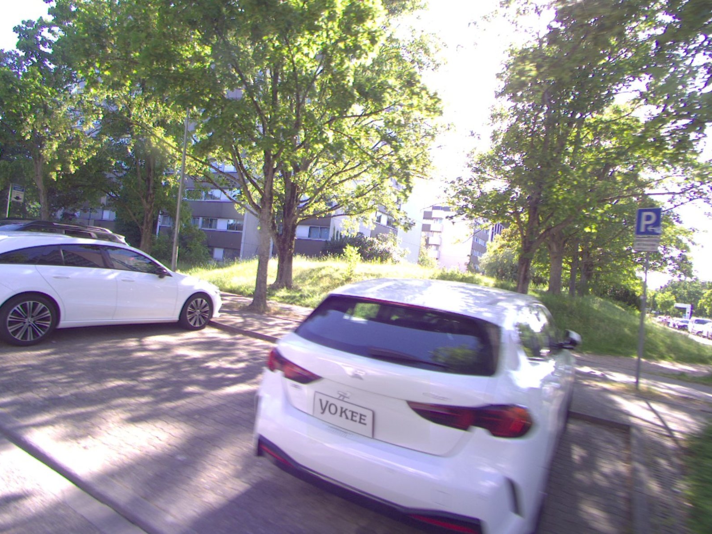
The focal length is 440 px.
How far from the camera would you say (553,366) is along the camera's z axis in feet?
9.78

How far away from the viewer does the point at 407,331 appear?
2509mm

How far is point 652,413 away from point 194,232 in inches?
1000

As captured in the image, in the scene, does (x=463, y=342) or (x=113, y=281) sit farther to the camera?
(x=113, y=281)

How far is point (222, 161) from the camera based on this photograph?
1558 cm

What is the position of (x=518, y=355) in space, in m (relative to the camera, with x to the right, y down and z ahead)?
(0.89, 0.47, 2.42)

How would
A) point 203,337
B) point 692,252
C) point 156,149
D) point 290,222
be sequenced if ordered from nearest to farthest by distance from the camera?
point 203,337 → point 290,222 → point 156,149 → point 692,252

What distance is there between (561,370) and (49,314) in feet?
20.0

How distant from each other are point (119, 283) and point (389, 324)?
18.2 ft

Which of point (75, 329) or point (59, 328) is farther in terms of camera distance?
point (75, 329)

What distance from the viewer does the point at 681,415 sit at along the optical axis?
5.81 metres

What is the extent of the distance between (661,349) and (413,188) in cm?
964

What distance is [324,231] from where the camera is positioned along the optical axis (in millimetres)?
40376

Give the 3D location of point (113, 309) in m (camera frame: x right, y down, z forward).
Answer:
(-3.68, 0.63, 6.57)

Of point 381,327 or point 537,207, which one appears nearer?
point 381,327

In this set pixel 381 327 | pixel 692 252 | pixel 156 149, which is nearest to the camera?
pixel 381 327

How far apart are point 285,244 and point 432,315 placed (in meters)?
15.1

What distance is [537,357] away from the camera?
2.87m

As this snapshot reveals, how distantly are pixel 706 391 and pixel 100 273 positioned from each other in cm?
1075

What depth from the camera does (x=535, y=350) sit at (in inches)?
114

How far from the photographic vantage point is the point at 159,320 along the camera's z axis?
730 cm

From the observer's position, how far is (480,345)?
2.27 meters

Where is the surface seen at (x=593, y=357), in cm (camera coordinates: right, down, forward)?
(615, 227, 1144)
